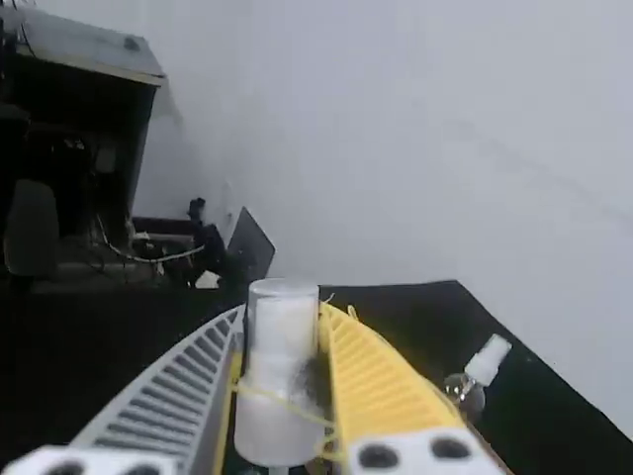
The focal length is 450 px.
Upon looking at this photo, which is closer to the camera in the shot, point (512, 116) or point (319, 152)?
point (512, 116)

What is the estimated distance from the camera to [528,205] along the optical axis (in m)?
0.68

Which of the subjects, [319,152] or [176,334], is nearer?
[176,334]

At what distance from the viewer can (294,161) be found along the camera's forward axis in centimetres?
122.1

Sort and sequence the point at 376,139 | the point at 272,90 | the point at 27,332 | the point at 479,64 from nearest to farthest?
the point at 27,332
the point at 479,64
the point at 376,139
the point at 272,90

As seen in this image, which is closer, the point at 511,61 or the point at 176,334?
the point at 176,334

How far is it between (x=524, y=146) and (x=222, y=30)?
45.06 inches

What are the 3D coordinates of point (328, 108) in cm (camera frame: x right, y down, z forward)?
(6.1, -30.0, 107.8)

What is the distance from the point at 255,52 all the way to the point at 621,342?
1.17m

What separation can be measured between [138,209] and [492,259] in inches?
56.93

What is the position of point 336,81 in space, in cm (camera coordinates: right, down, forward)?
(7.7, -35.2, 104.4)

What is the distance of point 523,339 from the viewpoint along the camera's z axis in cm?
69.4

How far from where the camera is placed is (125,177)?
1.72m

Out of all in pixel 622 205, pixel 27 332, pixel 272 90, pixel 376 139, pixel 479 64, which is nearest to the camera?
pixel 27 332

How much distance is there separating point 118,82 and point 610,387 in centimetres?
156.5

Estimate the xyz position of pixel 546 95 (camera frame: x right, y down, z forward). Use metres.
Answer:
(0.348, -0.198, 0.647)

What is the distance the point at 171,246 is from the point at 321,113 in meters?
0.95

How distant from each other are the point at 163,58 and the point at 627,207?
57.51 inches

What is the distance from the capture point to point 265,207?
1.38m

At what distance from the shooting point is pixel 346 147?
1.03 m

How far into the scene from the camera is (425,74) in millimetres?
828

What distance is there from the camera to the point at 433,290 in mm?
768

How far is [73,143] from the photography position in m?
1.59
